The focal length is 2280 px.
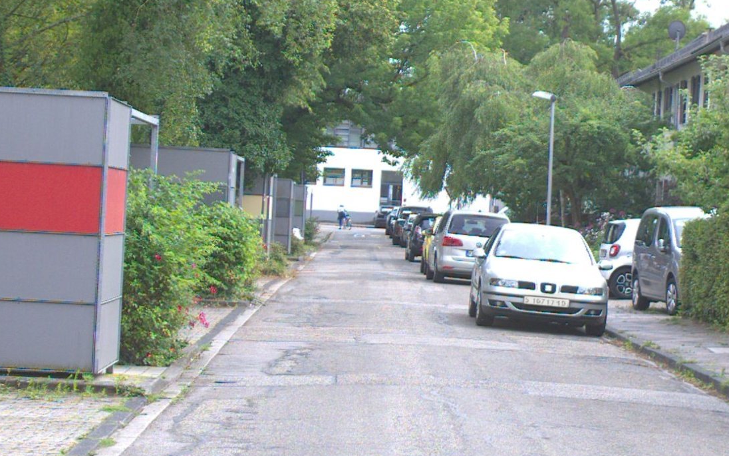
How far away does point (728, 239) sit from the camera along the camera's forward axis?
32.1 meters

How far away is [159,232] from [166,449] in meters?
7.35

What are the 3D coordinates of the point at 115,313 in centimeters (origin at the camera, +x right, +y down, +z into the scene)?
(-198, 67, 1815)

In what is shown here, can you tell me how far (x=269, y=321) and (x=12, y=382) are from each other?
1141 centimetres

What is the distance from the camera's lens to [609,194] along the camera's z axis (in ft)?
229

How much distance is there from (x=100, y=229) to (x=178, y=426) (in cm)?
297

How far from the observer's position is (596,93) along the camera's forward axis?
60622 millimetres

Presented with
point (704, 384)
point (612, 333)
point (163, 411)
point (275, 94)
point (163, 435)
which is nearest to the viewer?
point (163, 435)

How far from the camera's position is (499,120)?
66.0 meters

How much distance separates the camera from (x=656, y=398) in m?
19.4

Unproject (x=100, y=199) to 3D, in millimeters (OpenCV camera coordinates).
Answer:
(-2099, -225, 18109)

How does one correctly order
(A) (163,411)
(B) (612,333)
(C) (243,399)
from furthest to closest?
(B) (612,333)
(C) (243,399)
(A) (163,411)

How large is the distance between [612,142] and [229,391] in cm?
4298

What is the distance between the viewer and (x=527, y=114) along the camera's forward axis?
65.0 m

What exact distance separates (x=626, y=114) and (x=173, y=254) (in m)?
40.5

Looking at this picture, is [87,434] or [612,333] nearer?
[87,434]

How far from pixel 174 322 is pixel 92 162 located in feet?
11.6

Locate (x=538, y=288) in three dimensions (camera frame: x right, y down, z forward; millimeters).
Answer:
(2292, 790, 30060)

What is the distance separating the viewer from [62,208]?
18.1 metres

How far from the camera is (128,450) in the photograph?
13971 millimetres

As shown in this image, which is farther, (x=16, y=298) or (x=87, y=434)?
(x=16, y=298)

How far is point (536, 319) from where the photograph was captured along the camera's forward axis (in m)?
32.0

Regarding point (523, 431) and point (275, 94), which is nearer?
point (523, 431)
